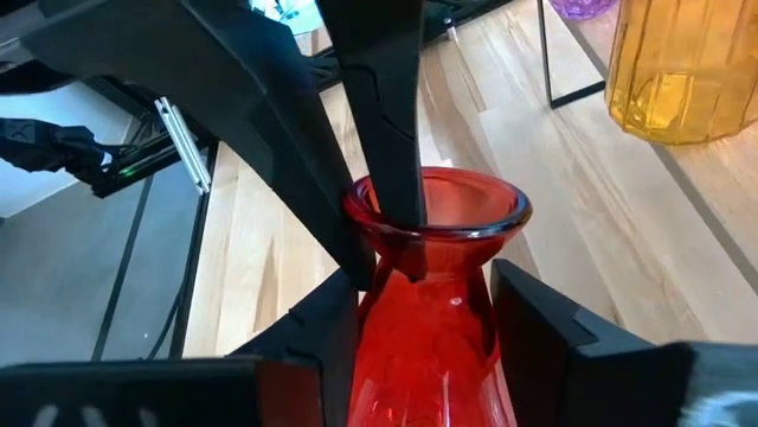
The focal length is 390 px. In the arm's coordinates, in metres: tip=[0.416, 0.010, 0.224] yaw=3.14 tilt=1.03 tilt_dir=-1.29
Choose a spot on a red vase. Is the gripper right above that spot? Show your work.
Red vase: pixel (432, 345)
Where the gripper would land: (423, 280)
Gap right in the image ≈ 0.004 m
Gap up in the image ≈ -0.020 m
Image right, in the arm's axes = (cos(yaw), sin(yaw)) = (cos(3.14), sin(3.14)) = (-1.000, 0.002)
Image up, in the arm's axes = (-sin(yaw), cos(yaw)) = (-0.002, -1.000)
Move = gap right × image right + gap up × image up = 0.004 × (-1.000, 0.002) + (-0.020) × (-0.002, -1.000) = (-0.004, 0.020) m
Target = tip + move = (0.416, 0.010) + (-0.004, 0.020) = (0.412, 0.030) m
Length of the move = √((-0.004)² + 0.020²) = 0.02040 m
Lined up (within 0.02 m)? 0.02040 ≥ 0.02, so no
